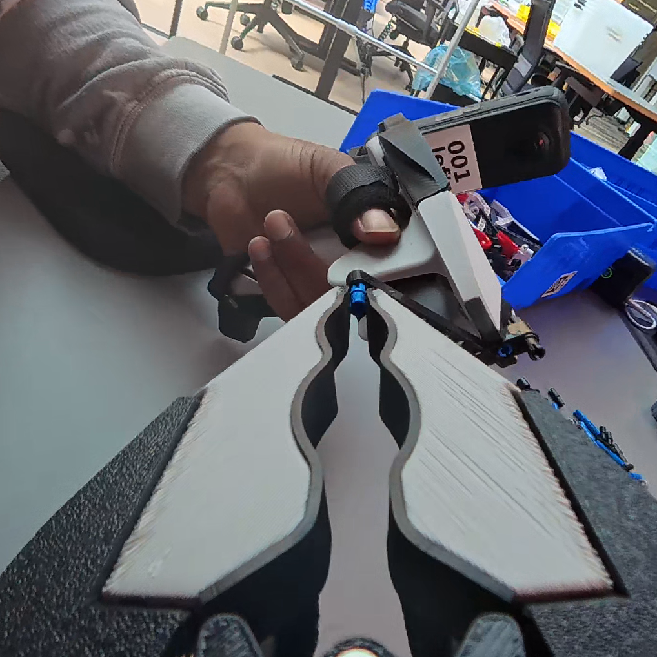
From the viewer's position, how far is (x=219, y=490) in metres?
0.077

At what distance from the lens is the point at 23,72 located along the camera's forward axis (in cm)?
33.4

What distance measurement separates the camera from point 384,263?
7.98 inches

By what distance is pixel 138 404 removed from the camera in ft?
0.826

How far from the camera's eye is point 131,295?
30.6 cm

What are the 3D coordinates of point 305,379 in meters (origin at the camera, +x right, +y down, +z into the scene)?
(-0.004, 0.010, 0.100)

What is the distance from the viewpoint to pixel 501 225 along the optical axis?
59.6cm

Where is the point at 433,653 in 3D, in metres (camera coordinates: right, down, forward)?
(0.045, 0.136, 0.208)

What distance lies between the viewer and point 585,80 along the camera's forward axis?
332.5 centimetres

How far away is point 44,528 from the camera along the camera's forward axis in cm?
7.3

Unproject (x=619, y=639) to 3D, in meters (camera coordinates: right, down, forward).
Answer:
(0.033, 0.036, 0.055)

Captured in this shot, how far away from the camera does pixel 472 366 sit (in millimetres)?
101
